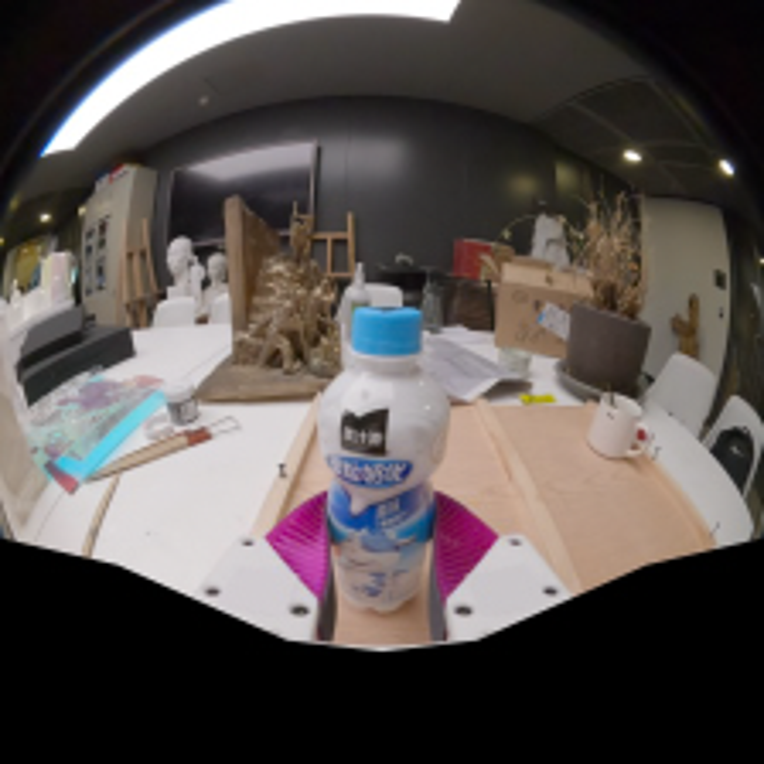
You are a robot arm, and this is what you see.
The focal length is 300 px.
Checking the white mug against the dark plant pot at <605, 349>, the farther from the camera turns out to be the dark plant pot.
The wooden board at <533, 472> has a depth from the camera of 346 millimetres.
